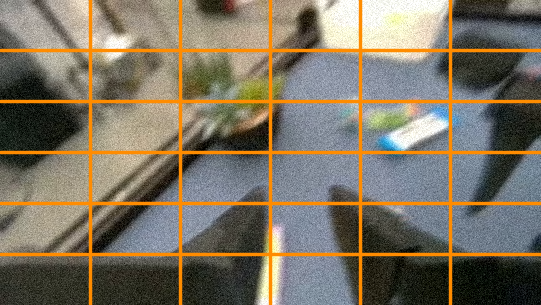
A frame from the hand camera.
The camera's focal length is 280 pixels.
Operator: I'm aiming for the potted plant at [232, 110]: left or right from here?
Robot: left
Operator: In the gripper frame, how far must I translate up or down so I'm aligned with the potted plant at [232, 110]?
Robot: 0.1 in up
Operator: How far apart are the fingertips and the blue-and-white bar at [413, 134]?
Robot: 9.9 in
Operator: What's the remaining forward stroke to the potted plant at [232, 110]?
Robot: 7.2 in
